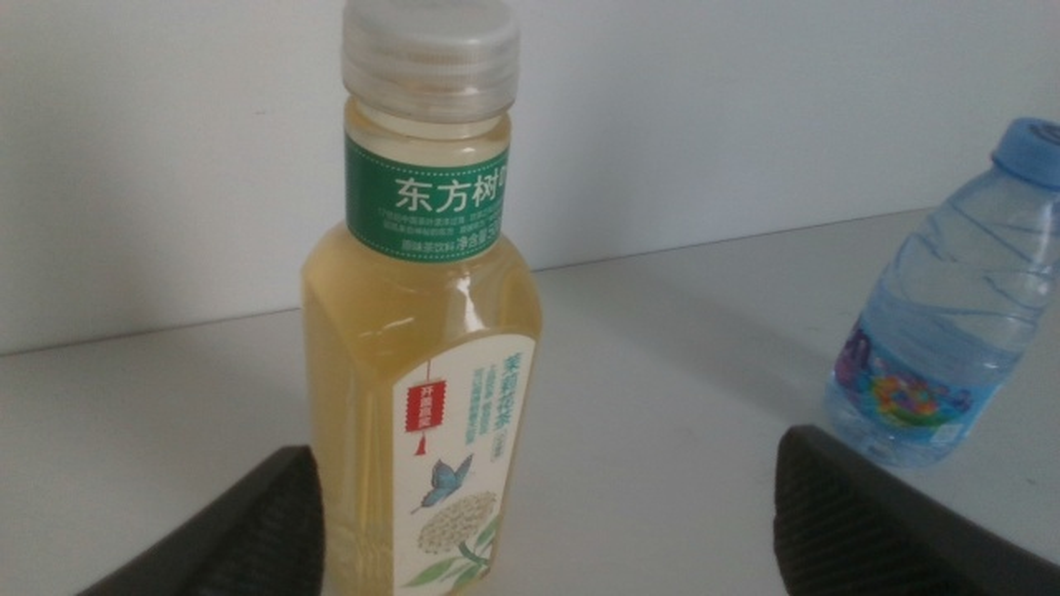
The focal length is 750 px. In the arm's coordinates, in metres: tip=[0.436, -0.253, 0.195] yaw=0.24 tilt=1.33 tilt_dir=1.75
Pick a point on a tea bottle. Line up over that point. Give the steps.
Tea bottle: pixel (421, 331)
Spot straight below the gripper: below the image
Offset right in the image ≈ -0.027 m
Offset up in the image ≈ 0.081 m
Image right, in the arm's axes = (cos(yaw), sin(yaw)) = (cos(0.24), sin(0.24)) = (0.971, 0.238)
Image up, in the arm's axes = (-sin(yaw), cos(yaw)) = (-0.238, 0.971)
Move = offset right * image right + offset up * image up = -0.027 * (0.971, 0.238) + 0.081 * (-0.238, 0.971) = (-0.045, 0.072) m
Target = tip + move = (0.436, -0.253) + (-0.045, 0.072) = (0.391, -0.181) m
Length of the move = sqrt((-0.045)^2 + 0.072^2) = 0.085 m
Lined up already (within 0.02 m)? 0.085 >= 0.02, so no
